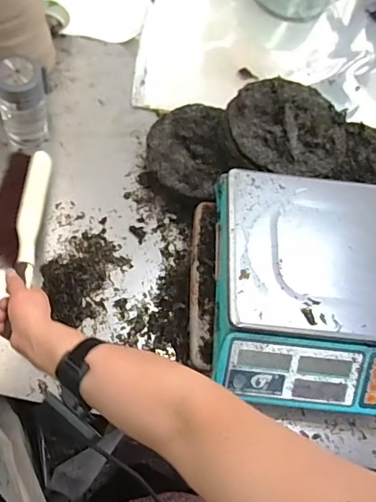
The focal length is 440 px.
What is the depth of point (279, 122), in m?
0.71
